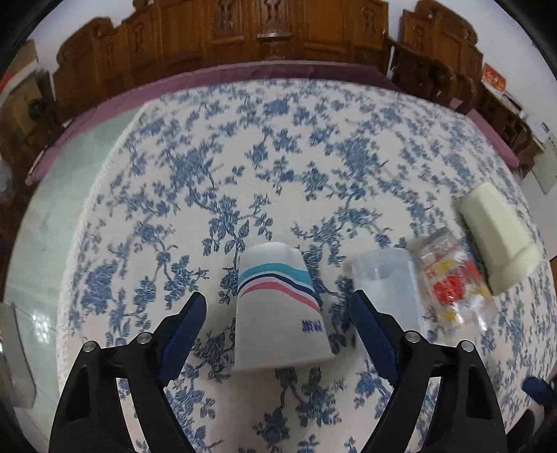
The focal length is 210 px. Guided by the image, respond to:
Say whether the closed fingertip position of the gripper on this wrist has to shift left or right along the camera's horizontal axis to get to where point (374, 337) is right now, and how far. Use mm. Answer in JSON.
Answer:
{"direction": "right", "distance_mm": 43}

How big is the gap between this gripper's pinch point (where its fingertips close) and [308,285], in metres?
0.027

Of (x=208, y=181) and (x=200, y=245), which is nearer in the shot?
(x=200, y=245)

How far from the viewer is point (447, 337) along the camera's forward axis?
15.6 centimetres

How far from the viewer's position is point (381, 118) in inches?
12.94

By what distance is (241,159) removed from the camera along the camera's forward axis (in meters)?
0.265

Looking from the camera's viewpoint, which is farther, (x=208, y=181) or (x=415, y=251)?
(x=208, y=181)

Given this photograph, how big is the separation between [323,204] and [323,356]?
0.162 meters

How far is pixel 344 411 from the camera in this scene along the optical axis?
13.3 cm

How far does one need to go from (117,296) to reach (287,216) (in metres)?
0.209

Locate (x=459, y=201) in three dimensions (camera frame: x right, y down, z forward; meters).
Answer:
(0.278, -0.054, 0.239)

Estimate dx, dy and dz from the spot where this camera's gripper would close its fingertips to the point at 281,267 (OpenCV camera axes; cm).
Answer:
(0.3, -1.4, 1.4)

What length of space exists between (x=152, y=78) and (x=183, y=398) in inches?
51.65

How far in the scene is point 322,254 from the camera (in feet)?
0.667

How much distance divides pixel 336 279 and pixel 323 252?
0.097 feet

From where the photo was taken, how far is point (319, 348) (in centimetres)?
11.4

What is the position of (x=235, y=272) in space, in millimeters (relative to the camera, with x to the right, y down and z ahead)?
(-40, 33, 196)

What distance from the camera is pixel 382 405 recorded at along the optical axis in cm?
13.2

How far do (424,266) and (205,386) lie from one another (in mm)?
223

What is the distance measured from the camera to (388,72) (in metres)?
0.719

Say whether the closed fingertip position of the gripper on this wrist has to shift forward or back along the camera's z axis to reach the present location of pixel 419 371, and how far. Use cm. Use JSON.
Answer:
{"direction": "back", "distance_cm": 8.0}

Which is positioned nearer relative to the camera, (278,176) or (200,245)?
(200,245)

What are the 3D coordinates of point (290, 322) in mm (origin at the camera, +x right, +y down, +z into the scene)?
(7, 50, 119)

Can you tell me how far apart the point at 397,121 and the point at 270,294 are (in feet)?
1.334

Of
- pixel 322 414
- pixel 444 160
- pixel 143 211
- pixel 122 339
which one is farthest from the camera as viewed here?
pixel 444 160

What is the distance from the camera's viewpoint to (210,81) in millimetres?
675

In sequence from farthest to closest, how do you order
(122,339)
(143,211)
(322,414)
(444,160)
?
(444,160) → (143,211) → (122,339) → (322,414)
